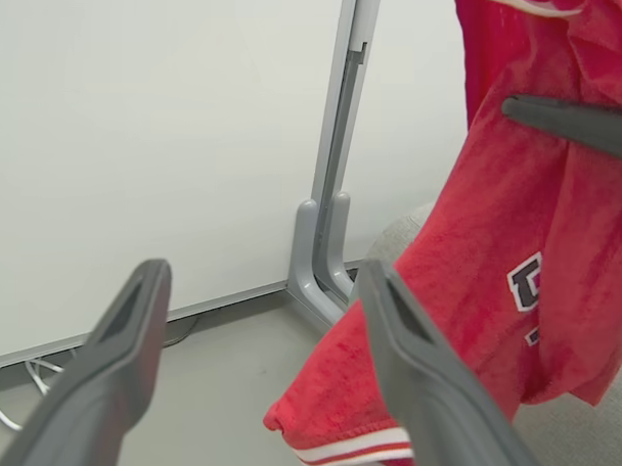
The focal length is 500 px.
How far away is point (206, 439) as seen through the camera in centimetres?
68.7

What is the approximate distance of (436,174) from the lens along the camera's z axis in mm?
1053

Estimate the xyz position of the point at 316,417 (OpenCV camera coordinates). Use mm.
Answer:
(3, 93, 248)

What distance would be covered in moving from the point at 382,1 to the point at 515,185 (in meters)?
0.65

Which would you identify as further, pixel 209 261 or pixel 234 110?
pixel 209 261

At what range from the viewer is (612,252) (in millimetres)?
203

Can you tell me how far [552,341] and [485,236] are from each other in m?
0.06

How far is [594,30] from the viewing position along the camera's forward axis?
0.580 ft

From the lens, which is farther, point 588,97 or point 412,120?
point 412,120

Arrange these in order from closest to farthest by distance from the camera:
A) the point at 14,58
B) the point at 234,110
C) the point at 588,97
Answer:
the point at 588,97
the point at 14,58
the point at 234,110

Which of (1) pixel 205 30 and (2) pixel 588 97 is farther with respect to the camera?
(1) pixel 205 30

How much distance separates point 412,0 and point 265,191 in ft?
1.27

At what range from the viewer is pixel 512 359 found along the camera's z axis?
23.9cm

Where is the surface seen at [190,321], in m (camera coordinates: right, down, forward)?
(-0.222, 0.165, 0.908)

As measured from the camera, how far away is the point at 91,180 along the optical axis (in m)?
0.63

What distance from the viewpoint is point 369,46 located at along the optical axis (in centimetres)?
80.5

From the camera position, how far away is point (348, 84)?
2.678 ft

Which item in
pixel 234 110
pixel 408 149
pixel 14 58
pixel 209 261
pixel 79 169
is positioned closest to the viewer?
pixel 14 58

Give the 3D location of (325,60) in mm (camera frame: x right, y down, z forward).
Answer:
(22, -261, 762)

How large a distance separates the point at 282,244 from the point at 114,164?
34.4 centimetres

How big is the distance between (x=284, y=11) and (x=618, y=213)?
0.59m

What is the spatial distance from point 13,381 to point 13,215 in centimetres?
29.3

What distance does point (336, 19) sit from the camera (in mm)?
742
